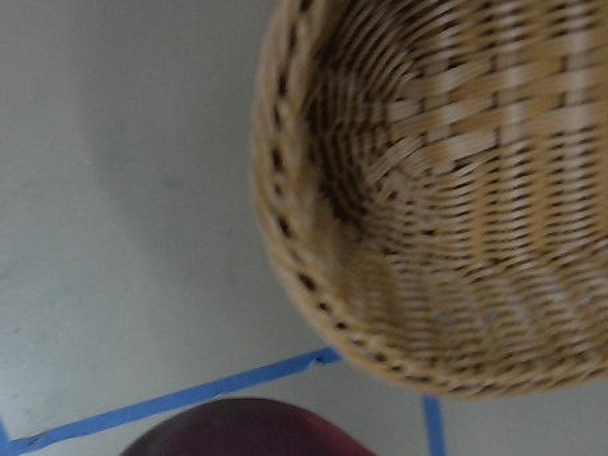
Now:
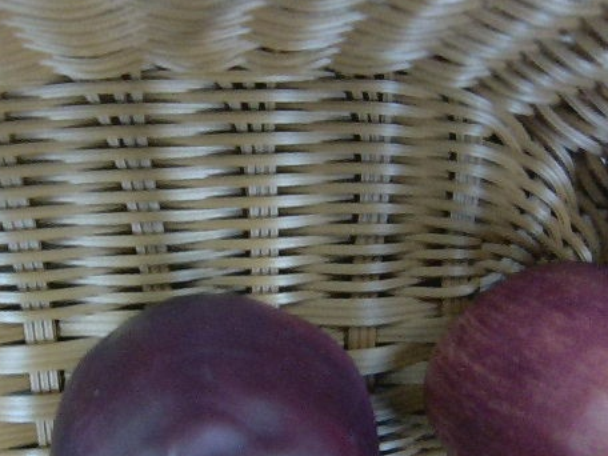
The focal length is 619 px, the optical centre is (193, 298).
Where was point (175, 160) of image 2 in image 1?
out of view
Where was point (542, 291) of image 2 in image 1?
out of view
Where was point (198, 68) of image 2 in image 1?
out of view
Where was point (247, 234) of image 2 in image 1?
out of view
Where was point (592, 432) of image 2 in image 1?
out of view
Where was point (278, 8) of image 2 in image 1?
out of view
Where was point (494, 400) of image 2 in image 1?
out of view
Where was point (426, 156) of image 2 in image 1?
out of view
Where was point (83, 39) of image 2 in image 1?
out of view
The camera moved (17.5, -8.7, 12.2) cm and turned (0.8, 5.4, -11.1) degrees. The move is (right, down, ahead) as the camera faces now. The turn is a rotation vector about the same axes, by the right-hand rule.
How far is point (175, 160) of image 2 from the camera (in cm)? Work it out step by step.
Match in image 1: out of view, so can't triangulate
Estimated depth ≈ 16.4 cm
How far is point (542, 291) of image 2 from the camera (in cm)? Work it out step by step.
Match in image 1: out of view, so can't triangulate
Estimated depth ≈ 15.8 cm
